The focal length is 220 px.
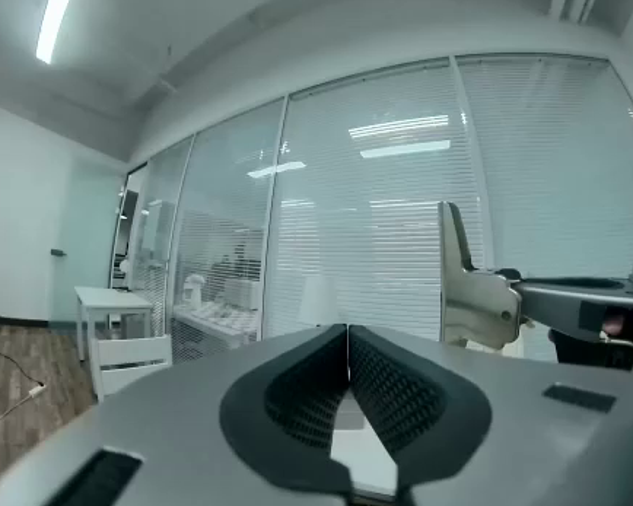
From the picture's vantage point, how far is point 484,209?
724 mm

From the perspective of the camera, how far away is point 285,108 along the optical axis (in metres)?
1.281

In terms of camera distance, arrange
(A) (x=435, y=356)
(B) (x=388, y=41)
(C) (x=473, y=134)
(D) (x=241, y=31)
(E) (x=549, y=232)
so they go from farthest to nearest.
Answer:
(D) (x=241, y=31) > (B) (x=388, y=41) > (C) (x=473, y=134) > (E) (x=549, y=232) > (A) (x=435, y=356)

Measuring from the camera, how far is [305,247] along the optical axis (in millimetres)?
1122

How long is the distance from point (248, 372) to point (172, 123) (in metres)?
3.007

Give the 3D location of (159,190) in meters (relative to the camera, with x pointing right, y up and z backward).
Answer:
(-1.626, 0.583, -1.997)

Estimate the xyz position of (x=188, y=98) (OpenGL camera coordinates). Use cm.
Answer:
(-153.4, 169.4, -200.8)

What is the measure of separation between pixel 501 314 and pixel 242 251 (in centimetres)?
133.3

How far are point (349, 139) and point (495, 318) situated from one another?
1.147 meters

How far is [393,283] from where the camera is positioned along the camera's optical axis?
2.963 feet

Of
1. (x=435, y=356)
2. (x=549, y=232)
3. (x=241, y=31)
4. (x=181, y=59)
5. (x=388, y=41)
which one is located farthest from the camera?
(x=181, y=59)

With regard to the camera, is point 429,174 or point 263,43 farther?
point 263,43

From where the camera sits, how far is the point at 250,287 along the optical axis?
1.277 meters

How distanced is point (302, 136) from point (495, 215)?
3.648 feet

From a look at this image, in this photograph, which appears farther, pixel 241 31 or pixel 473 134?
pixel 241 31

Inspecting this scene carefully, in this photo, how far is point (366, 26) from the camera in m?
1.039

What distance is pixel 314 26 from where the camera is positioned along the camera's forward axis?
1268 millimetres

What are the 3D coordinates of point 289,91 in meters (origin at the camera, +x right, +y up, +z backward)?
(-0.218, 1.099, -1.271)

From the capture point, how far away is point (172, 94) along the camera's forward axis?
229.0cm

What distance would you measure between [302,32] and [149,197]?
2.254m

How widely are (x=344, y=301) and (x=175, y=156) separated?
2.148m

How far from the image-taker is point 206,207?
155.0 cm

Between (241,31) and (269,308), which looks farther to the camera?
(241,31)
